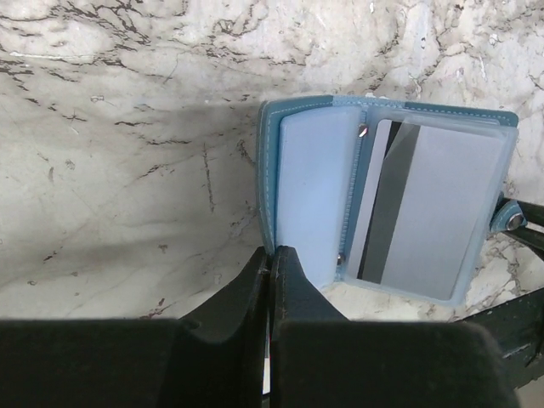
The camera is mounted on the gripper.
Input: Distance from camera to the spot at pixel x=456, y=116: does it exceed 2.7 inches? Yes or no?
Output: Yes.
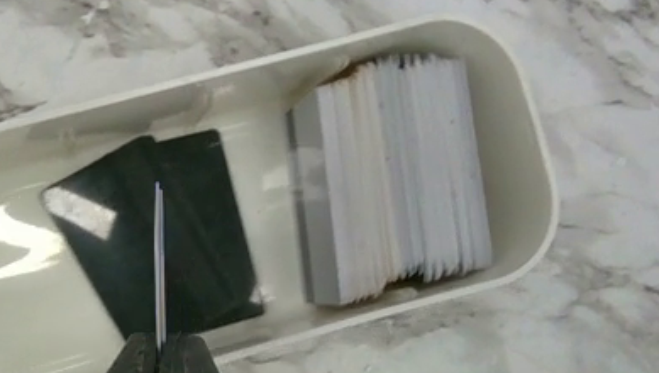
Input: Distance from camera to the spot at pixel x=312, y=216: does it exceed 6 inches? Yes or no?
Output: Yes.
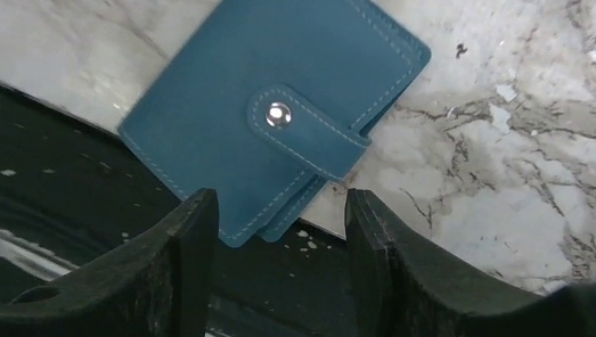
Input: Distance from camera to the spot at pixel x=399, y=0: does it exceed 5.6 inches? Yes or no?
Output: Yes.
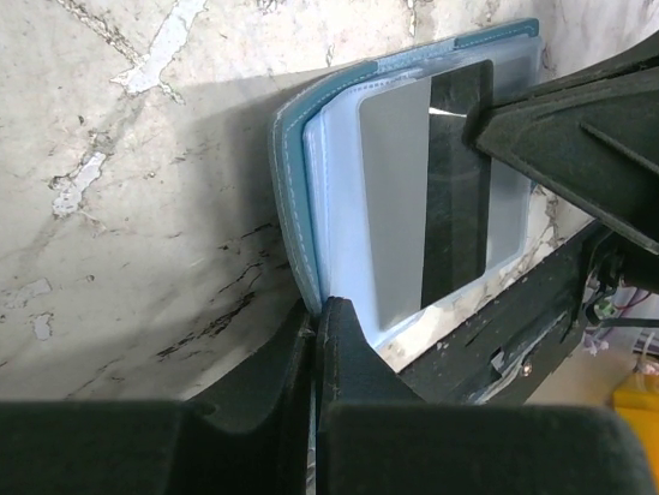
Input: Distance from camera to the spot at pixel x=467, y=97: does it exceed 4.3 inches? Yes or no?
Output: Yes.
